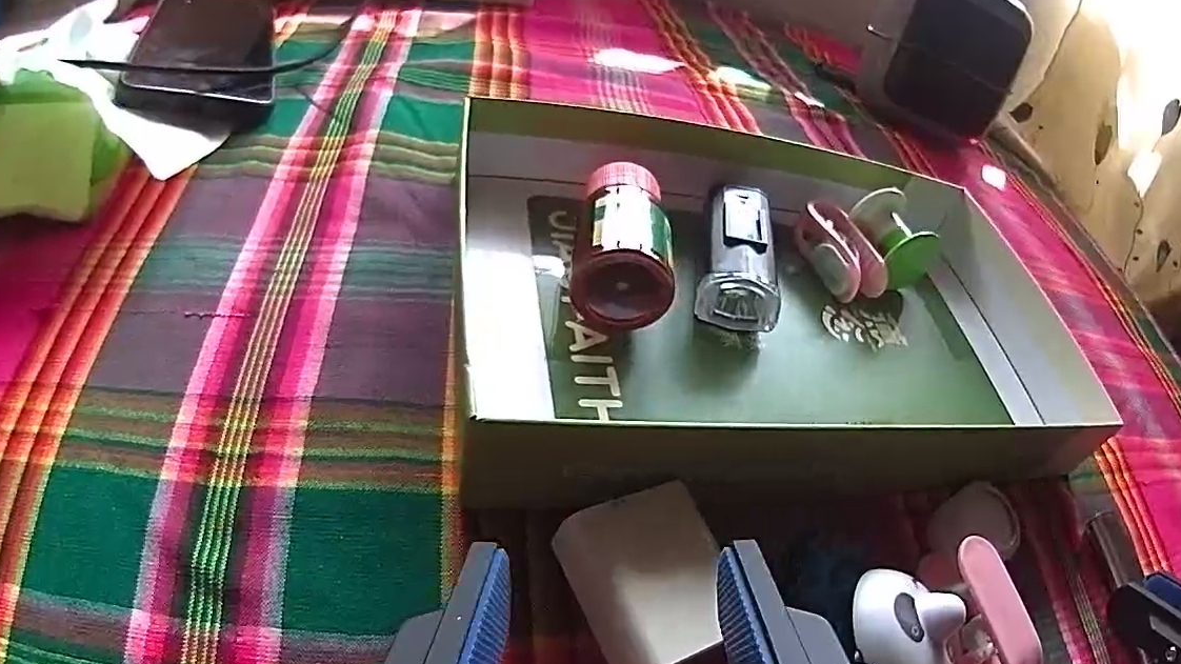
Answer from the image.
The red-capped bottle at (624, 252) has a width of 3 cm.
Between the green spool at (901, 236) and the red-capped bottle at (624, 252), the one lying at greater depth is the green spool.
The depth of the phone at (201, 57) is 23 cm.
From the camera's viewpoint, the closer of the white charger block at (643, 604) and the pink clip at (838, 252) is the white charger block.
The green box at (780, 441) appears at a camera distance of 15 cm.
